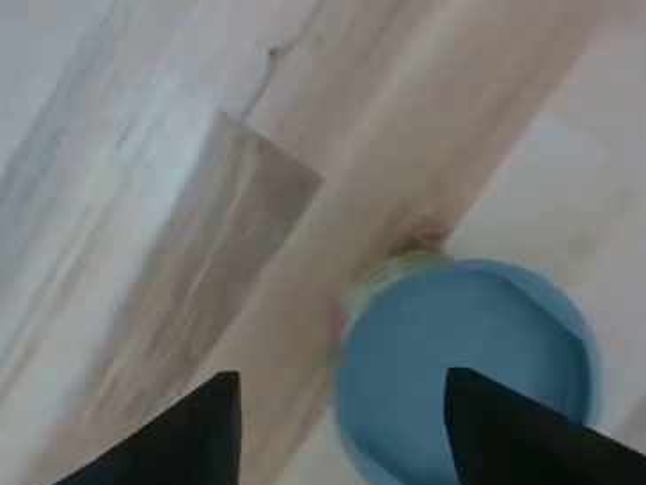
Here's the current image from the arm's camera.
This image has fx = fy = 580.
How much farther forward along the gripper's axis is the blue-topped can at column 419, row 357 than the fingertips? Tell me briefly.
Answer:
About 1.2 inches.
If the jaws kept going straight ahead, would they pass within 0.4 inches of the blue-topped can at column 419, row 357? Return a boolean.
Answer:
false
